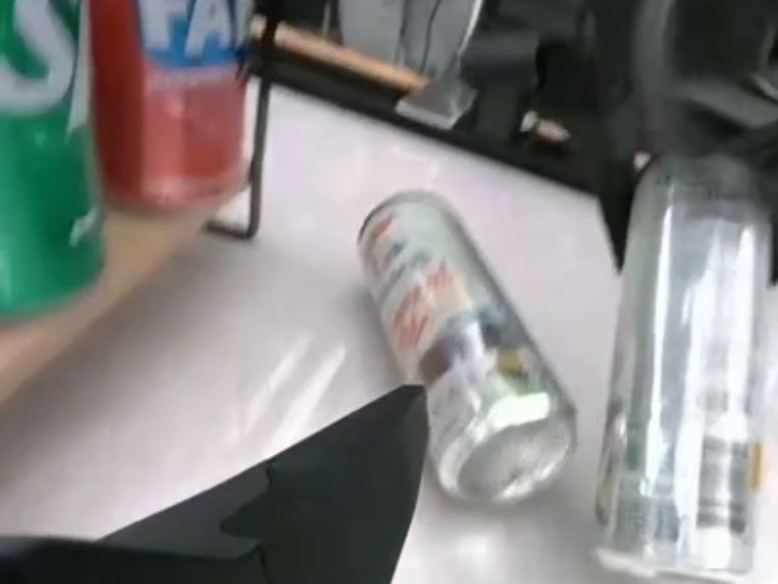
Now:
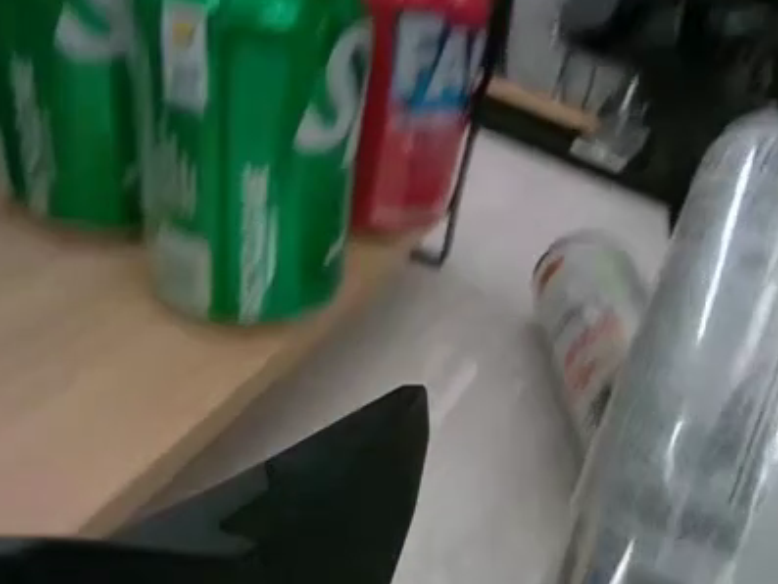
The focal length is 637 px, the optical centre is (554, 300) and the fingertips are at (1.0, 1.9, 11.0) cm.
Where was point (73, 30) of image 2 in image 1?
out of view
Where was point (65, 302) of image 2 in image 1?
out of view
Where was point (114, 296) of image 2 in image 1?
out of view
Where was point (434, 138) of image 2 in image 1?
[207, 96]
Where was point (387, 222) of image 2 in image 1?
[165, 195]
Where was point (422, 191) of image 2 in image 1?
[204, 157]
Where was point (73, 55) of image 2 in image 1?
out of view
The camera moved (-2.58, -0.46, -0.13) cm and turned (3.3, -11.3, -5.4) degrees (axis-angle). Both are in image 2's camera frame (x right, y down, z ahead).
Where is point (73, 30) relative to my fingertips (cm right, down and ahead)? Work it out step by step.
In image 1: out of view, so can't triangulate
Depth ~ 18.8 cm
Right of the camera ~ -14.4 cm
Down from the camera ~ -8.1 cm
From the fingertips = (right, down, depth) - fingertips = (-14.4, -8.1, 18.8) - (1.0, 1.9, 11.0) = (-15.4, -10.0, 7.8) cm
Is that point where the fingertips would close? no
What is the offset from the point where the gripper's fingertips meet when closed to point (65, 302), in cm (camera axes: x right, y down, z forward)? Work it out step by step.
In image 1: out of view, so can't triangulate
Depth ~ 20.5 cm
Right of the camera ~ -16.0 cm
Down from the camera ~ 0.1 cm
From the fingertips = (right, down, depth) - fingertips = (-16.0, 0.1, 20.5) - (1.0, 1.9, 11.0) = (-17.0, -1.8, 9.5) cm
Is that point where the fingertips would close? no
